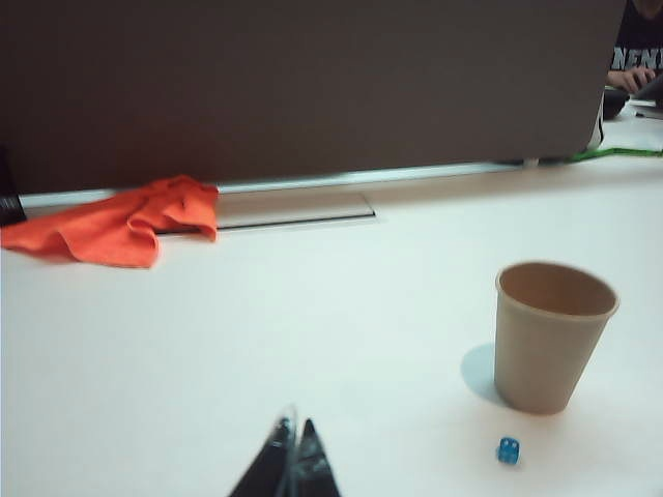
how far left or right do the fingers have to go to be in line with the paper cup at pixel (x=551, y=333)
(in cm) Tell me briefly. Roughly 14.0 cm to the right.
How far must I push the gripper forward so the fingertips line up with the paper cup at pixel (x=551, y=333)? (in cm) Tell me briefly. Close to 17.0 cm.
